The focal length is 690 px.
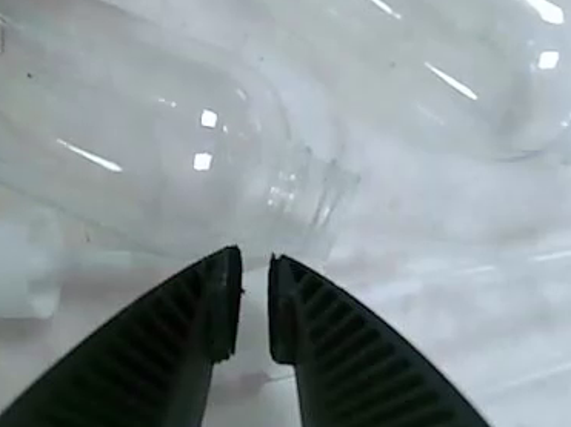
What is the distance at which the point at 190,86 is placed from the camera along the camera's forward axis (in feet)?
0.547

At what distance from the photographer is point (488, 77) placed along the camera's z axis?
0.535 feet

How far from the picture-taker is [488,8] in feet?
0.545

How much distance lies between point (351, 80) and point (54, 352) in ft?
0.306

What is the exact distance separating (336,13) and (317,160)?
3.7 cm

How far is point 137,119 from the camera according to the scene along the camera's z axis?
166 millimetres

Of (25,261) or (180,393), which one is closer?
(180,393)

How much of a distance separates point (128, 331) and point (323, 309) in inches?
1.36

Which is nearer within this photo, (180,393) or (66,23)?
(180,393)

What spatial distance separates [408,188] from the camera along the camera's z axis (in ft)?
0.525

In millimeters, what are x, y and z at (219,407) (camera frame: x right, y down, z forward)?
(-14, 43, 153)

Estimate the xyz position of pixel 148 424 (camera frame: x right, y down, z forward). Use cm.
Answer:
(-1.8, 2.9, 9.4)

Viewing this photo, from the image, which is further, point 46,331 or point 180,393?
point 46,331

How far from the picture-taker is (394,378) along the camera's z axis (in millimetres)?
105

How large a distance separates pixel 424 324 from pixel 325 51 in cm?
6.8

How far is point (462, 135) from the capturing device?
0.161m

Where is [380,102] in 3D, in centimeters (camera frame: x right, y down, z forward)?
(2.3, -2.6, 16.4)

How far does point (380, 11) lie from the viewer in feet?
0.549

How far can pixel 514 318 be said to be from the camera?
0.154 metres

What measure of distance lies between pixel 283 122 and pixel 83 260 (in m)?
0.056

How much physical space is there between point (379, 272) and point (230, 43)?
0.066m
